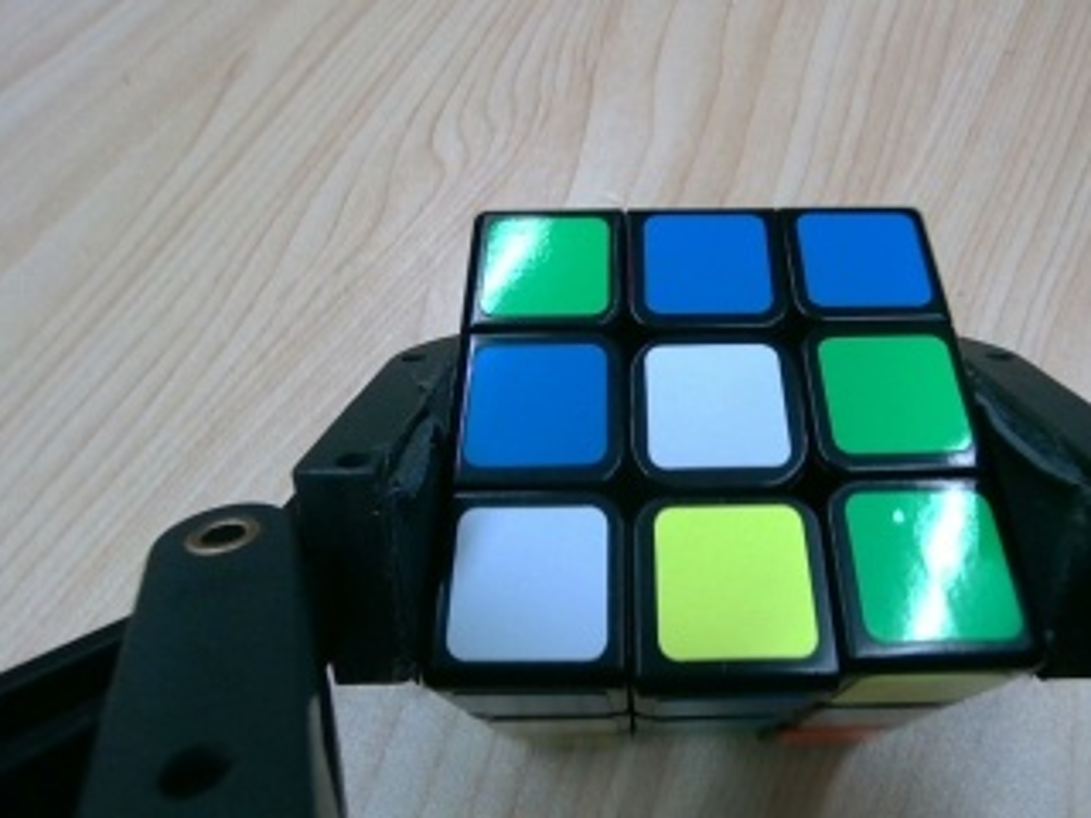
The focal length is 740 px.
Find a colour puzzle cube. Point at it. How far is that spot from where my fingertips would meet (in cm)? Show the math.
Where the fingertips would meet: at (680, 377), depth ~ 10.8 cm
Colour puzzle cube: at (724, 550), depth ~ 7.8 cm
Ahead = object depth - fingertip depth = 7.8 - 10.8 = -3.0 cm
Right of the fingertips ~ 0.3 cm
Down from the fingertips ~ 2.0 cm
Distance = sqrt(ahead**2 + right**2 + down**2) = sqrt((-3.0)**2 + 0.3**2 + 2.0**2) = 3.6 cm
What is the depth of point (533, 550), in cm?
7.9
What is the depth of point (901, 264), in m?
0.097
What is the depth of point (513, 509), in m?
0.081
